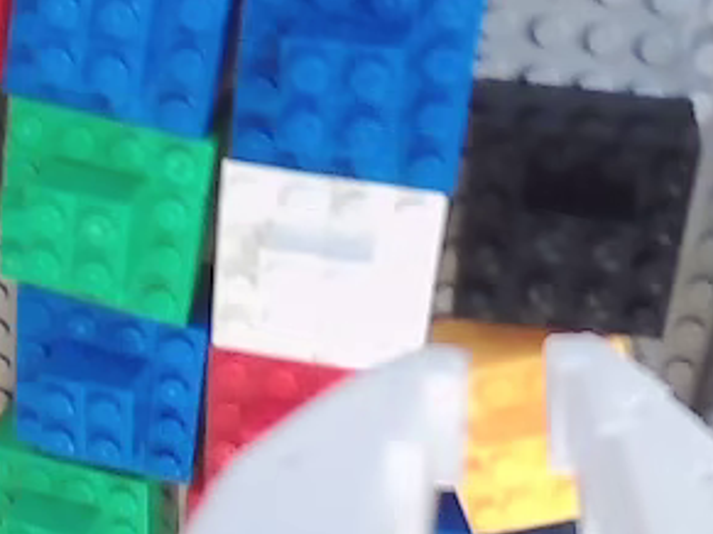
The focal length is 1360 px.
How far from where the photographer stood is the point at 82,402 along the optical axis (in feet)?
0.708

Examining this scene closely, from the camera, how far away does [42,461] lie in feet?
0.739

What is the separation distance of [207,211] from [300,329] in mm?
22

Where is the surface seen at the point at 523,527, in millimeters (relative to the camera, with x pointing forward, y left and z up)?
(207, -26, -42)

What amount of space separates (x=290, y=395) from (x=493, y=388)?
0.033m

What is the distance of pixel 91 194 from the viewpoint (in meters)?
0.190

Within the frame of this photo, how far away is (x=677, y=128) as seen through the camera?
0.187 meters

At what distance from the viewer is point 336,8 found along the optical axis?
17.7cm

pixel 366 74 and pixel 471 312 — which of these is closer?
pixel 366 74

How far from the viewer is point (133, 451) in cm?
21.8

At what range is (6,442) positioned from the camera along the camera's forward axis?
23.0cm

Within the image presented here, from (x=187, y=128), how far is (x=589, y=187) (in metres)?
0.058

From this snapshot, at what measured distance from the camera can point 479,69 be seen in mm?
201

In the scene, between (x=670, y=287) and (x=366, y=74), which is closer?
(x=366, y=74)

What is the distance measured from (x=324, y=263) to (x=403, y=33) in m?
0.038

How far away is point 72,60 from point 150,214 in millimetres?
27

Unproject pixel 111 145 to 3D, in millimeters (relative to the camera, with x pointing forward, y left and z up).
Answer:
(193, 36, 17)

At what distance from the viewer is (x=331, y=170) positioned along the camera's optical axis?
0.186m

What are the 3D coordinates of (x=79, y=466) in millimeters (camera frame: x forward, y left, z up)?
(223, 48, -35)

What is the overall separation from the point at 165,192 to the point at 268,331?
0.087 feet
